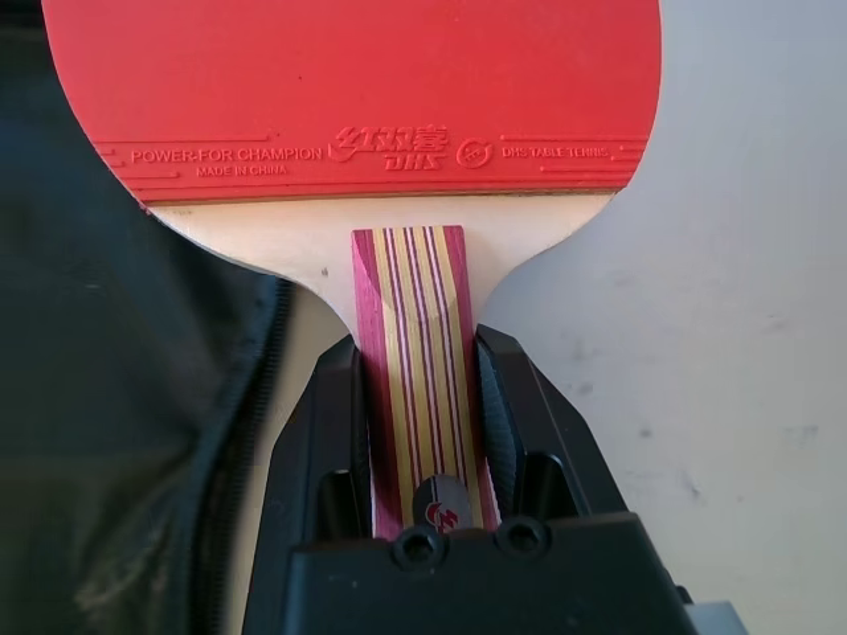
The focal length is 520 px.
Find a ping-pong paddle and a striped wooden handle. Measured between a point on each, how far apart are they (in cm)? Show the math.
Ping-pong paddle: at (413, 132), depth ~ 11.9 cm
Striped wooden handle: at (410, 271), depth ~ 11.6 cm
Difference across the image ~ 3.2 cm
Depth difference = 11.9 - 11.6 = 0.3 cm
Straight-line distance = sqrt(difference across the image**2 + depth difference**2) = sqrt(3.2**2 + 0.3**2) = 3.2 cm
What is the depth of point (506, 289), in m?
0.20
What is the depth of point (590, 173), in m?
0.13
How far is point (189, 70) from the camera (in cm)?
10.8
